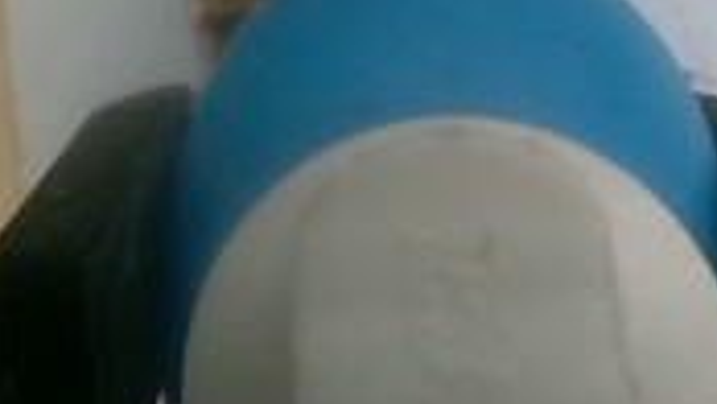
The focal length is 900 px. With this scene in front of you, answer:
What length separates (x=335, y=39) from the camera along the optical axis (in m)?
0.082

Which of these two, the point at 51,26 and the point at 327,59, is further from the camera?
the point at 51,26

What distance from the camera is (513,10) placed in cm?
8.3

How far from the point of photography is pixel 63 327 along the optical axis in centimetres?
7.5

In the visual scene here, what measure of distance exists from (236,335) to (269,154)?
1.8 centimetres

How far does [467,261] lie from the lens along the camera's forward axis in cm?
6.5

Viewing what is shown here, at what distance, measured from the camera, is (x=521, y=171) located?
6.9 cm

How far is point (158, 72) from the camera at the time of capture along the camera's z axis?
1.364ft

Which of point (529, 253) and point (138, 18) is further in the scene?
point (138, 18)

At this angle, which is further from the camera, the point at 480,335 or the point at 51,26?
the point at 51,26

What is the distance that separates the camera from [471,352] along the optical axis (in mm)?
63

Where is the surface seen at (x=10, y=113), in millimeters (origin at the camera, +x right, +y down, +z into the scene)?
(-171, -44, 434)

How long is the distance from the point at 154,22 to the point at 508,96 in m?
0.363

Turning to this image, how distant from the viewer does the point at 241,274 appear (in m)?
0.069

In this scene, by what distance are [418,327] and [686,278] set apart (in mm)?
21

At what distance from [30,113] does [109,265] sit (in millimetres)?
374

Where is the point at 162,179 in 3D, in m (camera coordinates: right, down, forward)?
(-0.020, -0.002, 0.090)
